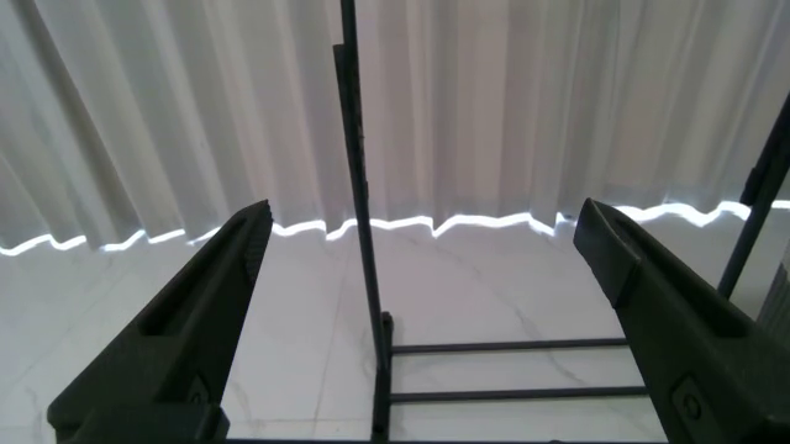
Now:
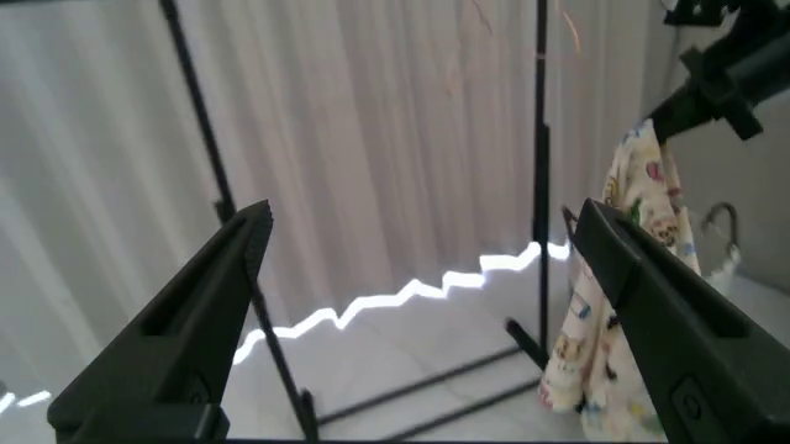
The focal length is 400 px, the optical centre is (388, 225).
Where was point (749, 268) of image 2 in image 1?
out of view
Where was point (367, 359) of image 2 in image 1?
[456, 296]
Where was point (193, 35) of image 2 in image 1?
out of view
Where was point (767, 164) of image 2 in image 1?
out of view
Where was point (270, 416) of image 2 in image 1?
[346, 327]
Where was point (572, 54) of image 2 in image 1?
out of view
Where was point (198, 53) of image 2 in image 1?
out of view
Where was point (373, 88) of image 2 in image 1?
out of view
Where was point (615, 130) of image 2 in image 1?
out of view
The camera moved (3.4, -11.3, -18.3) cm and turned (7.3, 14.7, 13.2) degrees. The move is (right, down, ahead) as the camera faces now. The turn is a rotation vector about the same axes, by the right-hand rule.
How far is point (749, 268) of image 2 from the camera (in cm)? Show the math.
Match in image 1: out of view, so can't triangulate
Depth: about 143.5 cm
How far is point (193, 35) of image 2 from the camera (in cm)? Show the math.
Match in image 1: out of view, so can't triangulate
Depth: about 114.3 cm
